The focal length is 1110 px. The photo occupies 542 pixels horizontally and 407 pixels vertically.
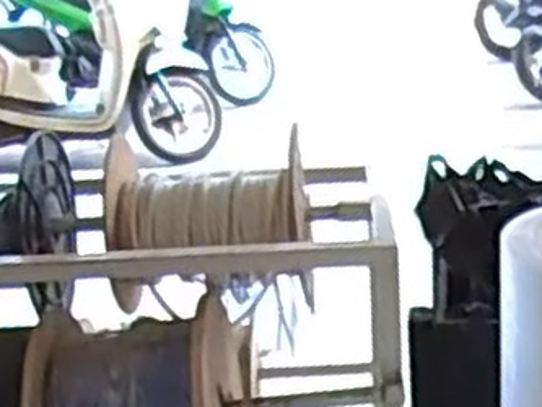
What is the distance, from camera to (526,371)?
1.075 m

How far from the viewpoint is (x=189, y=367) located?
4.710ft

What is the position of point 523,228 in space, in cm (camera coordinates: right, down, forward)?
(24.4, 2.5, 108.0)

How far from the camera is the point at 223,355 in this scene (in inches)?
62.18

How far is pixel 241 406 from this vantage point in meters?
1.634

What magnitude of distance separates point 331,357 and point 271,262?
53.3 cm

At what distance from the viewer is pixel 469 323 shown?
1.612 meters

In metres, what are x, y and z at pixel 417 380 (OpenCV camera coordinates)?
(0.222, 0.267, 1.672)

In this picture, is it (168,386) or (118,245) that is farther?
(118,245)

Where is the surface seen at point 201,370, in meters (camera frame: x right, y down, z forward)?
(-0.092, 0.220, 1.450)

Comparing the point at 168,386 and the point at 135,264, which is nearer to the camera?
the point at 168,386

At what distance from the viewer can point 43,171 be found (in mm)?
1720

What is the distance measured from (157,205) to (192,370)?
306 mm

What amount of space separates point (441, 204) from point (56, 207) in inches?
24.34

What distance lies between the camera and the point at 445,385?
165.1 cm

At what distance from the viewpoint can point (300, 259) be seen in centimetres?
161.0

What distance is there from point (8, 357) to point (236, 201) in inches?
16.66

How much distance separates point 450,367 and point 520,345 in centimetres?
57.7

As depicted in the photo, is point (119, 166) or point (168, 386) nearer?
point (168, 386)

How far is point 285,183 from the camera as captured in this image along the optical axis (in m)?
1.637

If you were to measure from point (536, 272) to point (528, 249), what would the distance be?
0.93 inches
